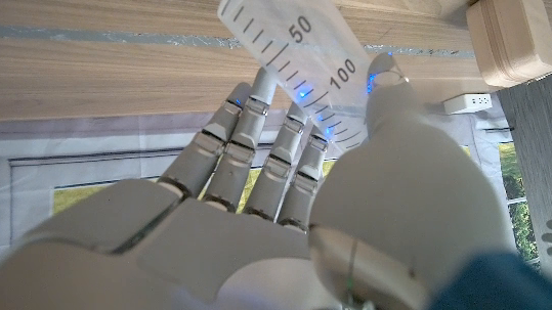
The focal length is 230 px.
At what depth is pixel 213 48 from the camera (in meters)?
0.300

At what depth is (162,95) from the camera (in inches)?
16.24

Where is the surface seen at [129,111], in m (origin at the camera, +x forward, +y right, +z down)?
(0.454, -0.276, -0.077)

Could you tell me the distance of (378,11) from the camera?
0.893 feet

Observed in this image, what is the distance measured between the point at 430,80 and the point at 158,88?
586 mm

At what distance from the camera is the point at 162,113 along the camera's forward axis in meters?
0.488

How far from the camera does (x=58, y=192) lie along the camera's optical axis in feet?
1.425

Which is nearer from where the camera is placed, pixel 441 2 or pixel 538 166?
pixel 441 2

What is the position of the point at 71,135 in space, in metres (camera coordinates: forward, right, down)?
(0.455, -0.382, -0.033)

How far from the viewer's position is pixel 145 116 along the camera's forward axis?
49.2 cm

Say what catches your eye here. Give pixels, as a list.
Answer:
- syringe (286, 43)

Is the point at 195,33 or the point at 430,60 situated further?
the point at 430,60

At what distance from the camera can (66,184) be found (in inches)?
17.28

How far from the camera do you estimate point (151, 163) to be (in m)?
0.480

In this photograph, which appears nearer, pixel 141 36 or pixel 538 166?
pixel 141 36

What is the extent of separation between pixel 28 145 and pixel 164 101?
245mm

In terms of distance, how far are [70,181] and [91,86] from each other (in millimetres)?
197

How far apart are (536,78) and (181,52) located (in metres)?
0.438
